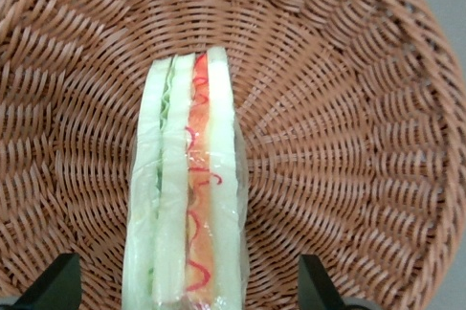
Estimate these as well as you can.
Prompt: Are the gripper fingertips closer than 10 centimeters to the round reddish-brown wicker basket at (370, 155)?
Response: No

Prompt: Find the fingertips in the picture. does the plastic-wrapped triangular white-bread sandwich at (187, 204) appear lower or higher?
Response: Higher

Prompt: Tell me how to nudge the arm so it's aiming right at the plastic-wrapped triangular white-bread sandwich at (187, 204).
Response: Left 0.2 centimeters / up 2.7 centimeters

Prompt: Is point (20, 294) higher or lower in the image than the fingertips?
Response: Lower

